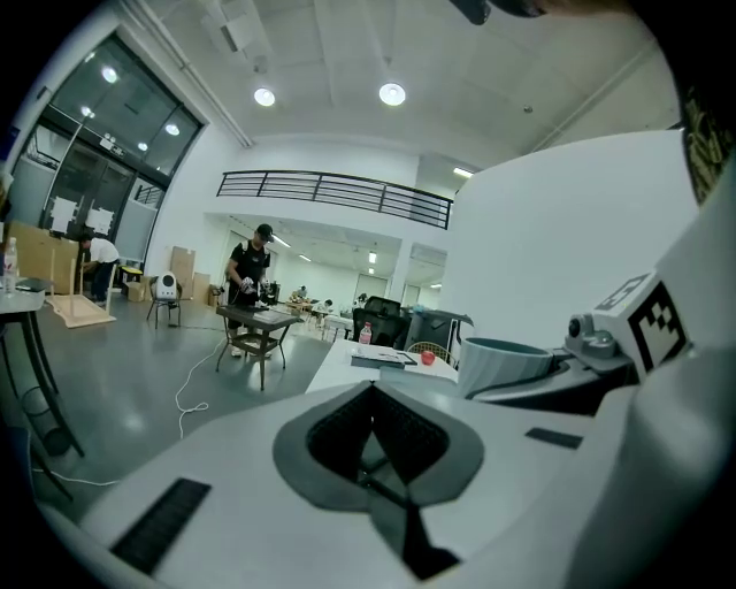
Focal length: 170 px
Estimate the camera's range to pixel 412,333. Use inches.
76.8 in
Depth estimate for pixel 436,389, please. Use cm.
60.2 cm
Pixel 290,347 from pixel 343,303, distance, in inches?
136.9 in
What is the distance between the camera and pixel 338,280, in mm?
6161 mm
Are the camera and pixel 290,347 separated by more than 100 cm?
Yes
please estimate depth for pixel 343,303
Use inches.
239.6 in
